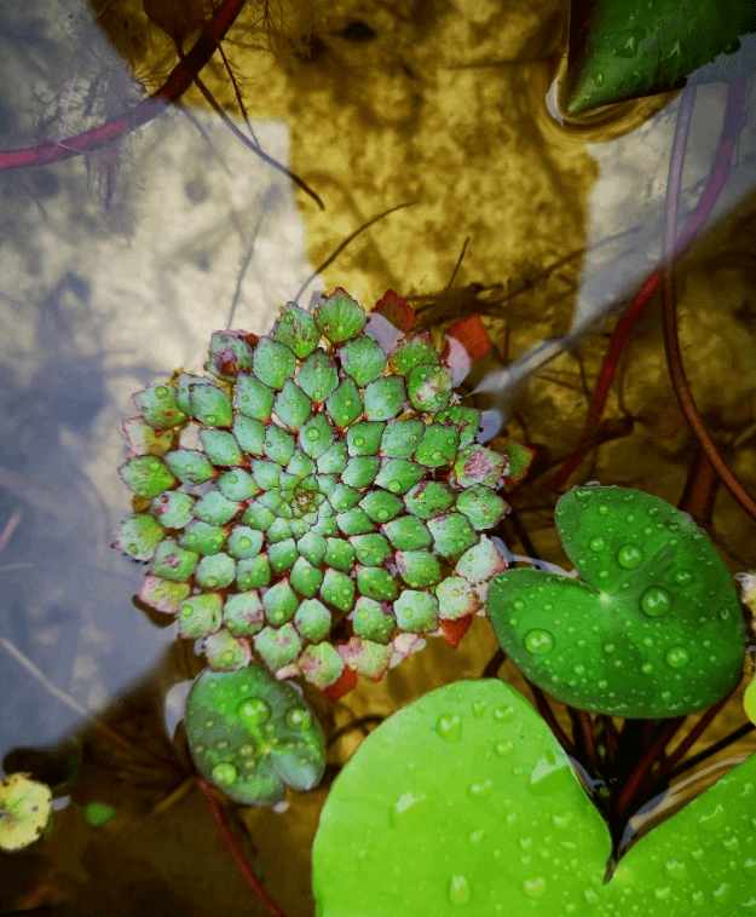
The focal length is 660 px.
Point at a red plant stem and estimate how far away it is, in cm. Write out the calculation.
Pixel: (656, 276)
Endpoints: (554, 486), (743, 80)
Size in the image = √((743 − 554)² + (486 − 80)²) = 448 px
Real size ≈ 15.6 cm
Distance = focal length × real size / size in the image = 660 × 15.6 / 448 = 23.0 cm
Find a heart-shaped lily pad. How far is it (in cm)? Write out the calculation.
Pixel: (625, 610)
Endpoints: (507, 571), (744, 651)
Size in the image = √((744 − 507)² + (651 − 571)²) = 250 px
Real size ≈ 7.3 cm
Distance = focal length × real size / size in the image = 660 × 7.3 / 250 = 19.3 cm
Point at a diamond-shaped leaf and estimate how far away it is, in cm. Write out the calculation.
Pixel: (146, 476)
Endpoints: (119, 469), (175, 482)
Size in the image = √((175 − 119)² + (482 − 469)²) = 57 px
Real size ≈ 1.8 cm
Distance = focal length × real size / size in the image = 660 × 1.8 / 57 = 20.8 cm
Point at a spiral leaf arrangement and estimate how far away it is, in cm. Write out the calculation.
Pixel: (316, 495)
Endpoints: (163, 611), (486, 346)
Size in the image = √((486 − 163)² + (611 − 346)²) = 418 px
Real size ≈ 12.8 cm
Distance = focal length × real size / size in the image = 660 × 12.8 / 418 = 20.2 cm
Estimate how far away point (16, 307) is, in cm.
22.3
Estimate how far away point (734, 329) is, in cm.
23.2
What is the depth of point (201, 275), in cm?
22.8
